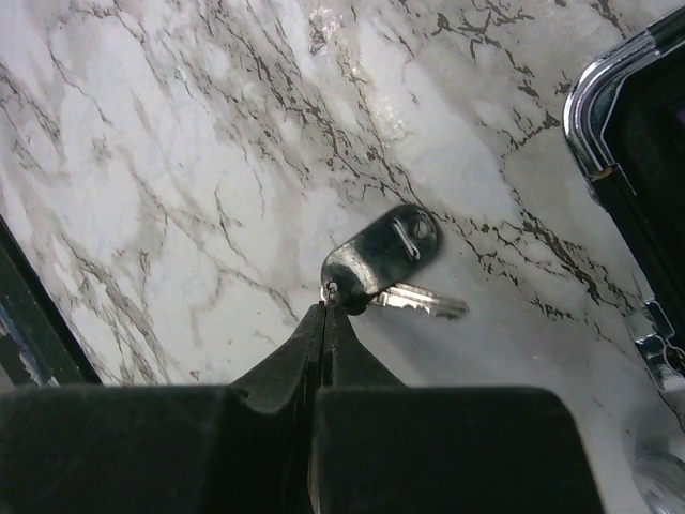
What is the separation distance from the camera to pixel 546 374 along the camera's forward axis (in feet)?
0.445

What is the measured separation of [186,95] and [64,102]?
0.093m

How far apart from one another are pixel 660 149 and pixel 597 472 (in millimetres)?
114

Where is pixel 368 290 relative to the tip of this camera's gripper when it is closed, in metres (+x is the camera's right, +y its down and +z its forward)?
(0.014, -0.008, 0.003)

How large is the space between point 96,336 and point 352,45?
0.836ft

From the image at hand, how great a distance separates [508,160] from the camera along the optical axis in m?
0.122

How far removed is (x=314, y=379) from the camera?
85mm

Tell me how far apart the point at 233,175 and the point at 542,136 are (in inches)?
4.65

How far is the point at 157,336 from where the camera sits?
24.3 centimetres

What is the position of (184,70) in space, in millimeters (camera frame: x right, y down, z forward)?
(-66, -78, 172)

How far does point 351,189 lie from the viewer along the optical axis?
0.151m

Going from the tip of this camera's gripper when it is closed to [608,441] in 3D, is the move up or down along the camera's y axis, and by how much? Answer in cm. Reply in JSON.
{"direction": "down", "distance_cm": 3.8}

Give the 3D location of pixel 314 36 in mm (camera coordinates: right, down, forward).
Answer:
(-11, -75, 140)

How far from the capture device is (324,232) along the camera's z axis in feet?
0.532

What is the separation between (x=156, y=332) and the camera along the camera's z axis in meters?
0.242

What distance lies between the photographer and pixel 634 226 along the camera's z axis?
7.9 centimetres

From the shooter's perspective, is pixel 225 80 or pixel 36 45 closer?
pixel 225 80

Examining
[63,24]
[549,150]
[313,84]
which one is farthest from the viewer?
[63,24]

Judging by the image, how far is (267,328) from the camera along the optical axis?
0.195m

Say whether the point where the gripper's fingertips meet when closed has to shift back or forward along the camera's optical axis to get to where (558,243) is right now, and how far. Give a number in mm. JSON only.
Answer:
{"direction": "back", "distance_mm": 27}

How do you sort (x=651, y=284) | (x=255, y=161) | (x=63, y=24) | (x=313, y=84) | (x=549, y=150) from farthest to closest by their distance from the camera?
(x=63, y=24) > (x=255, y=161) > (x=313, y=84) > (x=549, y=150) > (x=651, y=284)

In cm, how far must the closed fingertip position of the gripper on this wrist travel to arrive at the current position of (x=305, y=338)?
4.0

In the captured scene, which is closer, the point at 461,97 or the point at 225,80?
the point at 461,97

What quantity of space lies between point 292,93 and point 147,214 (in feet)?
0.361

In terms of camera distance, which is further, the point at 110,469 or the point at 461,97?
the point at 461,97

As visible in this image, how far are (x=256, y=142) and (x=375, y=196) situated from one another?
0.179ft

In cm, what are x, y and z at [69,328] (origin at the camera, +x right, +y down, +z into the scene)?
(-19.8, 4.9, 29.7)
